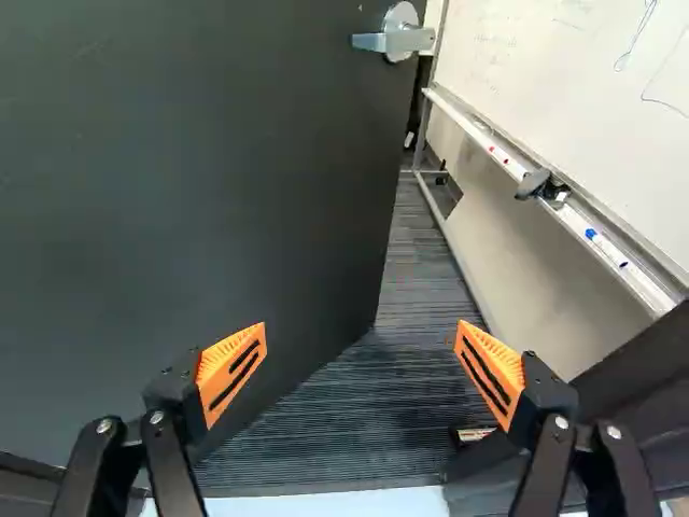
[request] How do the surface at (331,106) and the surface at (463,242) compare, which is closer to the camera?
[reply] surface at (331,106)
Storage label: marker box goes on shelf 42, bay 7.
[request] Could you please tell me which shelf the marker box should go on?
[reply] Shelf 42
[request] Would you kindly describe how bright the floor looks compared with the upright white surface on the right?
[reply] The floor looks much darker
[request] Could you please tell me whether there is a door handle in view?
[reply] Yes, there is a door handle near the top of the photo.
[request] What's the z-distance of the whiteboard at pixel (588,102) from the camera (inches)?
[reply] 24.7
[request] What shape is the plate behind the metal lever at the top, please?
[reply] Round, like a disc
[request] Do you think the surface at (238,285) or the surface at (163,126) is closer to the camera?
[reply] surface at (163,126)
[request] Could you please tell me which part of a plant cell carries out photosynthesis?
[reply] The chloroplast
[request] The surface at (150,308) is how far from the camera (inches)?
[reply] 15.9
